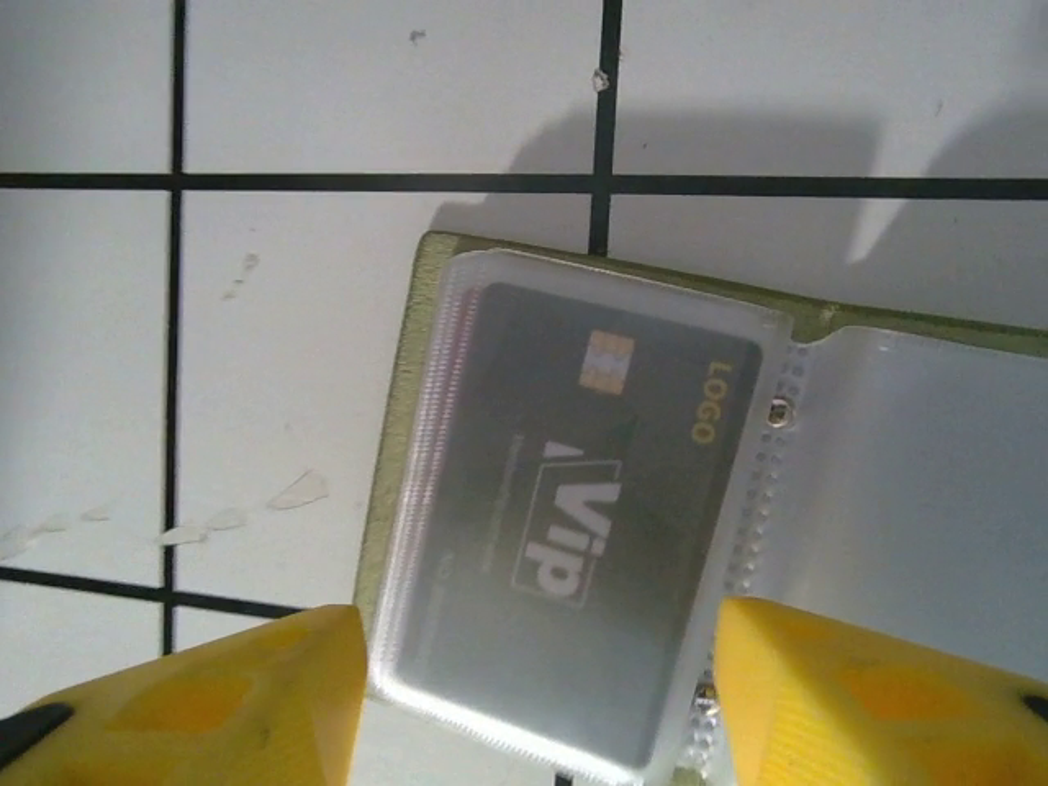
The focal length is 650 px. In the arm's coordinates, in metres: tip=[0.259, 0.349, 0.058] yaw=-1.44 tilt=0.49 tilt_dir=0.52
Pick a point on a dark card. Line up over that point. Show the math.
Dark card: at (590, 475)
Going straight down, the gripper lands at: (571, 572)
Gap right in the image ≈ 0.004 m
Gap up in the image ≈ 0.019 m
Image right, in the arm's axes = (cos(yaw), sin(yaw)) = (cos(-1.44), sin(-1.44)) = (0.130, -0.991)
Image up, in the arm's axes = (-sin(yaw), cos(yaw)) = (0.991, 0.130)
Move = gap right × image right + gap up × image up = 0.004 × (0.130, -0.991) + 0.019 × (0.991, 0.130) = (0.019, -0.001) m
Goal = tip + move = (0.259, 0.349) + (0.019, -0.001) = (0.278, 0.348) m
Length of the move = √(0.019² + (-0.001)²) = 0.019 m
Lined up already (within 0.02 m)? 0.019 < 0.02, so yes
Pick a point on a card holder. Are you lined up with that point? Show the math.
Card holder: at (885, 493)
Going straight down, the gripper lands at: (571, 572)
Gap right in the image ≈ 0.060 m
Gap up in the image ≈ 0.013 m
Image right, in the arm's axes = (cos(yaw), sin(yaw)) = (cos(-1.44), sin(-1.44)) = (0.130, -0.991)
Image up, in the arm's axes = (-sin(yaw), cos(yaw)) = (0.991, 0.130)
Move = gap right × image right + gap up × image up = 0.060 × (0.130, -0.991) + 0.013 × (0.991, 0.130) = (0.021, -0.058) m
Goal = tip + move = (0.259, 0.349) + (0.021, -0.058) = (0.280, 0.291) m
Length of the move = √(0.021² + (-0.058)²) = 0.062 m
Lined up (within 0.02 m)? 0.062 ≥ 0.02, so no
